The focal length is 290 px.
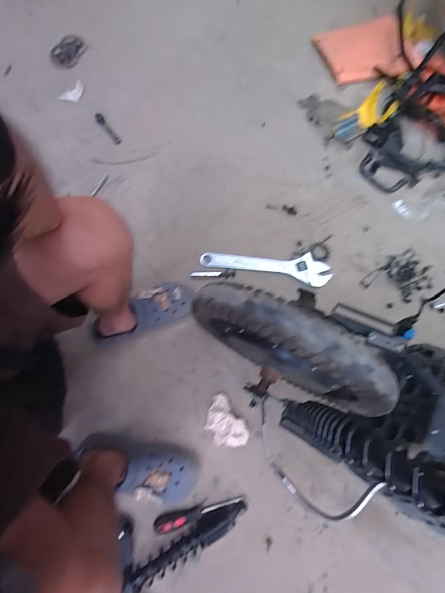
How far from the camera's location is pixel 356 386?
38.2 cm

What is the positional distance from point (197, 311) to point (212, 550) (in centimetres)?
53.3

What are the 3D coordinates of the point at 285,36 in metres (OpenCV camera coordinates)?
(0.217, -0.897, 1.006)

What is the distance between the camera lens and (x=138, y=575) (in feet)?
1.829

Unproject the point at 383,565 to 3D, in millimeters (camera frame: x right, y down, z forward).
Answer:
(340, 567, 615)

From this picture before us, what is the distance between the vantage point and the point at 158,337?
0.732 metres

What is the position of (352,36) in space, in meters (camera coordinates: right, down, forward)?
(0.429, -0.856, 0.961)

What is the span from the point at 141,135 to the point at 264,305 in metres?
0.751

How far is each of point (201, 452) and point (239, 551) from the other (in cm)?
21.6

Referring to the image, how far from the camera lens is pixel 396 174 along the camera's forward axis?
0.884 meters

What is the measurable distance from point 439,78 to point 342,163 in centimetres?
41.9

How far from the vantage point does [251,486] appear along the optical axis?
65.4 cm

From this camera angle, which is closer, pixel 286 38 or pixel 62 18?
pixel 286 38

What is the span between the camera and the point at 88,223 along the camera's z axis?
13.06 inches

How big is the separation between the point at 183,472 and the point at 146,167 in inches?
31.35

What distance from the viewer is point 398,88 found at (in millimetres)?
951

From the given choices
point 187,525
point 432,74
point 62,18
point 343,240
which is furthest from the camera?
point 62,18

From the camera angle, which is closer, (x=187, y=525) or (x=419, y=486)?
(x=419, y=486)

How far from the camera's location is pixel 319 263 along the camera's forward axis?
0.795m

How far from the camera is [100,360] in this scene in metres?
0.730

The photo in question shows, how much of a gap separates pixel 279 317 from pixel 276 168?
0.656 m

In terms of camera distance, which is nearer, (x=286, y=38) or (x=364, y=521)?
(x=364, y=521)

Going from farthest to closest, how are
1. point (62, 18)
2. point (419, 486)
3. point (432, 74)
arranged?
point (62, 18) → point (432, 74) → point (419, 486)
